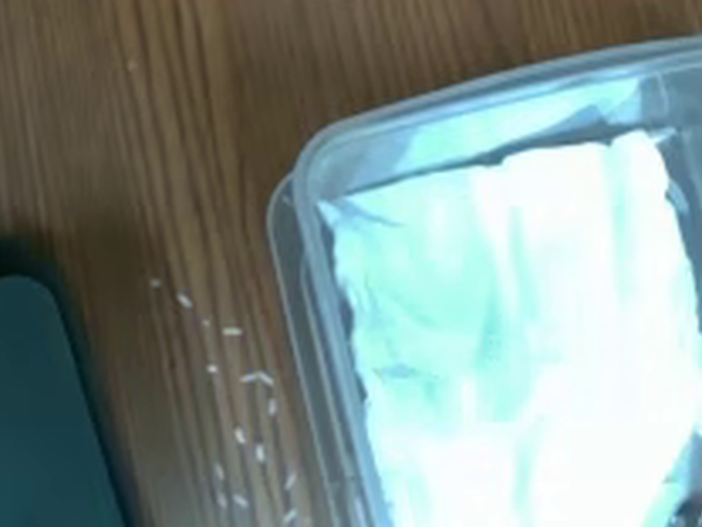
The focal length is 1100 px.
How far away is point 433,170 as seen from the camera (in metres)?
0.411

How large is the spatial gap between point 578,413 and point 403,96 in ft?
0.460

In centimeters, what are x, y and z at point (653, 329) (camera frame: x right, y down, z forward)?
(11.7, 2.5, 41.7)

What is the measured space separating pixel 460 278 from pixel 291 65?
0.106 meters

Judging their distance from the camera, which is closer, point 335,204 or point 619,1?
point 335,204

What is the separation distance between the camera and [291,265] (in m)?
0.417

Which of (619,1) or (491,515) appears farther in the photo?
(619,1)

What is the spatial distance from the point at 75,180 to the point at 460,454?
17.3 centimetres

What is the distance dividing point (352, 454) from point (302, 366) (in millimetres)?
46

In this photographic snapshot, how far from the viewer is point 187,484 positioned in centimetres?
40.9

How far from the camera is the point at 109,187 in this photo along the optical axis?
416mm

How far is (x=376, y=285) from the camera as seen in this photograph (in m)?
0.407

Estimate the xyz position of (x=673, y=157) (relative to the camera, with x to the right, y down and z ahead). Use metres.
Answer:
(0.129, -0.042, 0.427)

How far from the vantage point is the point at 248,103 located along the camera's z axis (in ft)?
1.395

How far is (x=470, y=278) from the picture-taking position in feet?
1.346

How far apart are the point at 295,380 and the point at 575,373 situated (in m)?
0.105

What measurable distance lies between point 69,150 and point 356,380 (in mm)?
135

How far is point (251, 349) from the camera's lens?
41.6cm

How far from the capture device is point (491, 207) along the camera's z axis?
41.3 centimetres

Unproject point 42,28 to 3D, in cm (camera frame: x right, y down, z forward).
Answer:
(-11.5, -8.8, 41.8)
